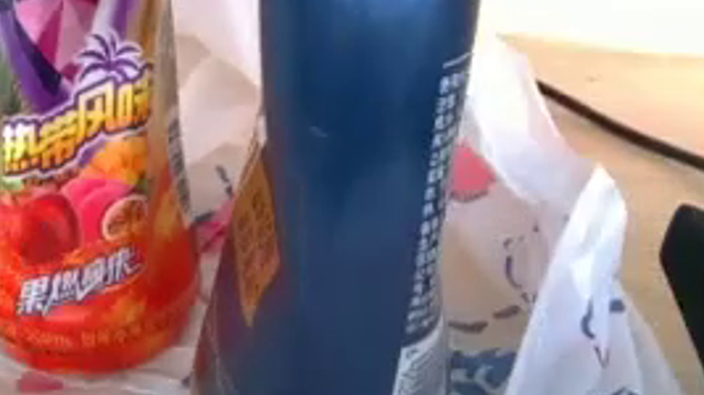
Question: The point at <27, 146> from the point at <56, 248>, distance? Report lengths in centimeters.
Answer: Approximately 2.9 centimeters

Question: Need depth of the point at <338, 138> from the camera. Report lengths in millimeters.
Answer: Approximately 125 millimeters

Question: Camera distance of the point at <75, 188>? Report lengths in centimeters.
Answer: Approximately 20.6 centimeters

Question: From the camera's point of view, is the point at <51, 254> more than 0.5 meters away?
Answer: No

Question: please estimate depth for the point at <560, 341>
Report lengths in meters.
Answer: Approximately 0.208 meters

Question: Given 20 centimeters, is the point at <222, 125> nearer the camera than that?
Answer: No

